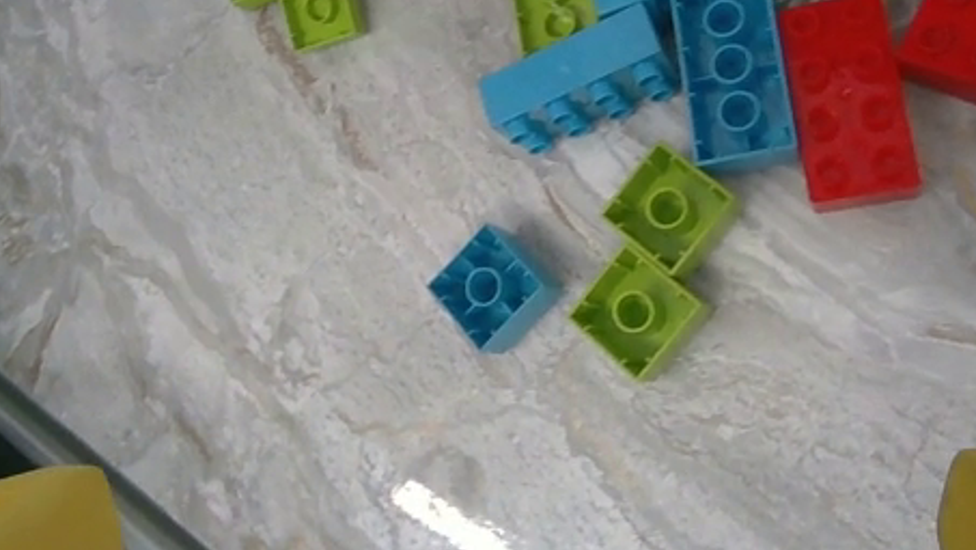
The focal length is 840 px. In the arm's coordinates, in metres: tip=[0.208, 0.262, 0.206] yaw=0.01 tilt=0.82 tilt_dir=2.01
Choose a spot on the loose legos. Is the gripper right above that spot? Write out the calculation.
Loose legos: at (733, 50)
Where the gripper would land: (782, 449)
Gap right in the image ≈ 0.001 m
Gap up in the image ≈ 0.123 m
Image right, in the arm's axes = (cos(yaw), sin(yaw)) = (cos(0.01), sin(0.01)) = (1.000, 0.010)
Image up, in the arm's axes = (-sin(yaw), cos(yaw)) = (-0.010, 1.000)
Move = gap right × image right + gap up × image up = 0.001 × (1.000, 0.010) + 0.123 × (-0.010, 1.000) = (0.000, 0.123) m
Target = tip + move = (0.208, 0.262) + (0.000, 0.123) = (0.208, 0.385) m
Distance to move = √(0.000² + 0.123²) = 0.123 m
Lined up (within 0.02 m)? 0.123 ≥ 0.02, so no
